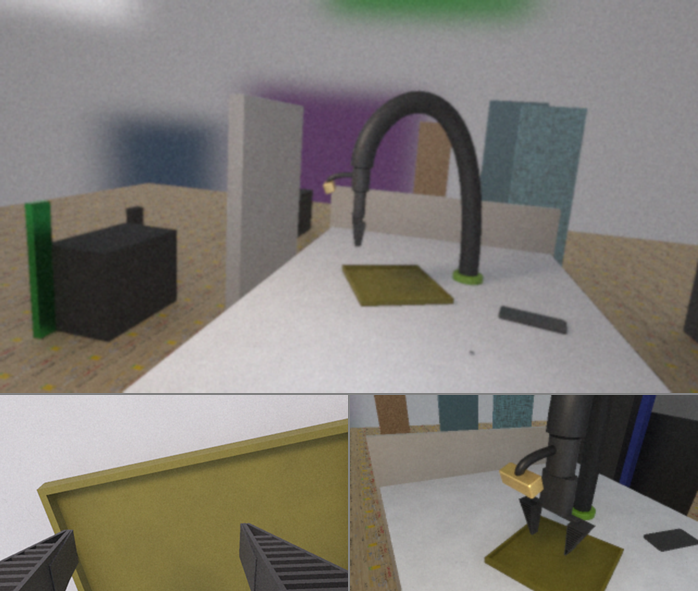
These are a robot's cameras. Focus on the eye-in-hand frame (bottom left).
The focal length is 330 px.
**Tell me how far into the scene pixel (308,509) sits, measured from the camera.**
Roughly 27.6 centimeters.

**Does pixel (335,530) lie beyond 21 centimeters of the camera? Return a boolean.**
True

**How far away from the viewer does pixel (212,490) sit?**
It's about 27.0 centimeters away.

**What distance separates the tray located at (202,512) from pixel (5,409)?**
17.2 centimeters or so.

**Camera distance of the tray located at (202,512)?**
It's 27.8 centimeters away.

**How far does the camera sit from pixel (140,508)?**
27.7 centimeters, roughly.

